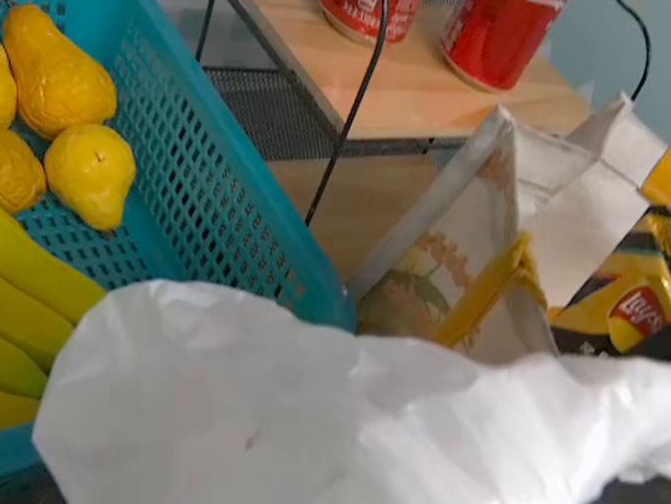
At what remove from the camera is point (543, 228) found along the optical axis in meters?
0.302

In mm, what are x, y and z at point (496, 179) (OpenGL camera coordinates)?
(77, 31, -316)

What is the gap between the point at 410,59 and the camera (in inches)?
18.80

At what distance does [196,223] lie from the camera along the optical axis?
18.37 inches

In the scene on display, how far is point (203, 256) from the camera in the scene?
45.8 cm

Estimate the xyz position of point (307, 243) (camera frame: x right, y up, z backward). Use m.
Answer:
(-0.015, 0.004, -0.400)

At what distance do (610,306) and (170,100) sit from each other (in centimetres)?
32.4

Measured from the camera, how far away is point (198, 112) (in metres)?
0.462

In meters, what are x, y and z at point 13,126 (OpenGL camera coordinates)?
(-0.228, 0.082, -0.506)

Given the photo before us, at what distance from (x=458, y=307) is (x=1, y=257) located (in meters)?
0.264

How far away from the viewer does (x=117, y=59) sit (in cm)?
52.9

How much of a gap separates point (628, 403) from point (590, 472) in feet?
0.035

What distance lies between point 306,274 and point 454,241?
90 mm

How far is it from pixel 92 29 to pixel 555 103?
1.194ft

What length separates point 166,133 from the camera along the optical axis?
0.489 meters

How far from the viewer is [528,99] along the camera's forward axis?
1.720 ft

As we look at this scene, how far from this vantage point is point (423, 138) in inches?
16.63

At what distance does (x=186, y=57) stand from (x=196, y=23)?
0.634 ft
